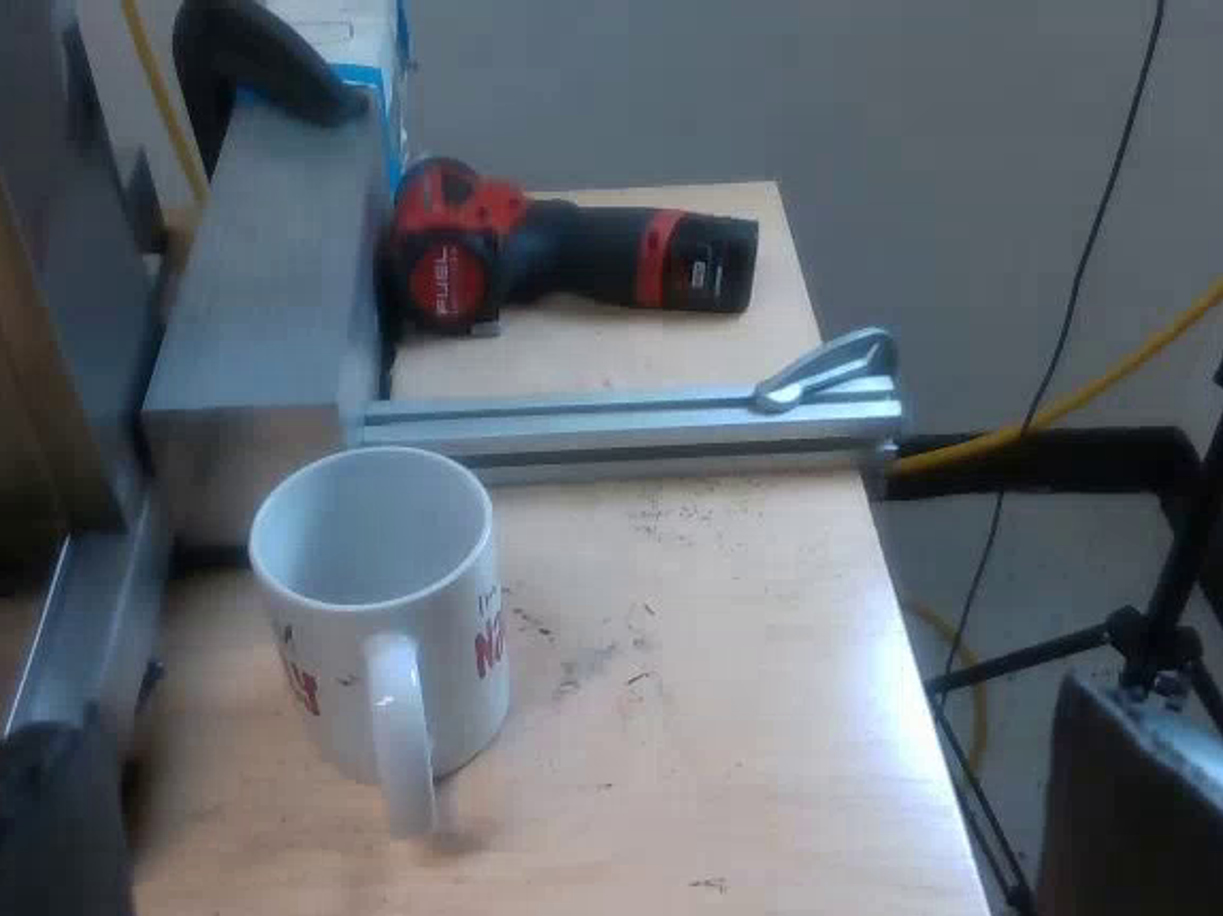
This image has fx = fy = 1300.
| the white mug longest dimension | 11.9 centimetres |
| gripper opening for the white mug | 7.6 centimetres |
